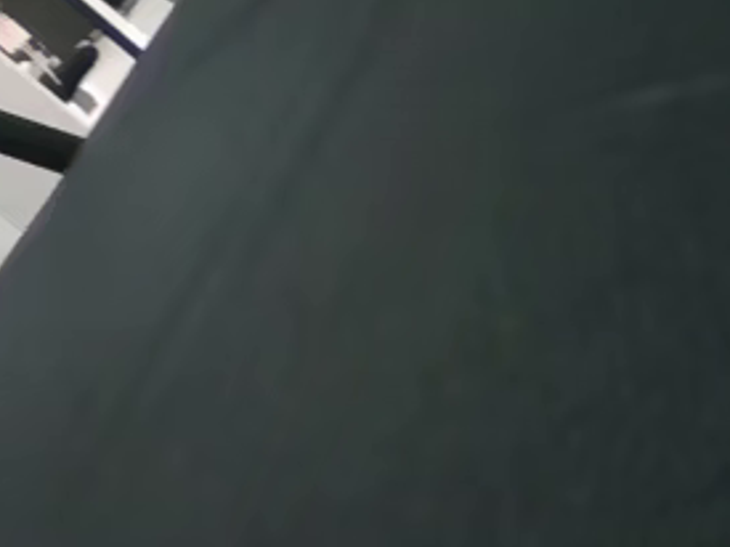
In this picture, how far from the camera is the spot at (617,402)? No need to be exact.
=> Approx. 9 inches
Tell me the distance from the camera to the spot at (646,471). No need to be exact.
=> Approx. 8 inches
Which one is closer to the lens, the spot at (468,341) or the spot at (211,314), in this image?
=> The spot at (468,341)
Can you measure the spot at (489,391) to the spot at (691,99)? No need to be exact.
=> Approx. 2 inches
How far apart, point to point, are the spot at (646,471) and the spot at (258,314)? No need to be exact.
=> Approx. 6 inches
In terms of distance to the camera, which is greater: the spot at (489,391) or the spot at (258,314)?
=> The spot at (258,314)
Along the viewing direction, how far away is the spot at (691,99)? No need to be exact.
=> Approx. 10 inches
